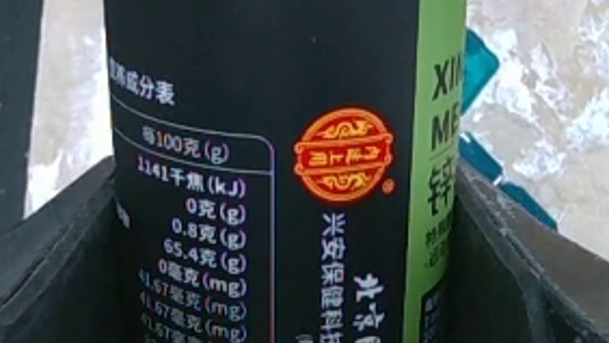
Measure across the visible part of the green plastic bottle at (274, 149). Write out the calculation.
True size ≈ 4.5 cm
Endpoints: (115, 141), (453, 158)
Size in the image = √((453 - 115)² + (158 - 141)²) = 338 px
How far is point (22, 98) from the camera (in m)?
0.37
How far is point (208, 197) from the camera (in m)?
0.10
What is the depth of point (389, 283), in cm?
10.9
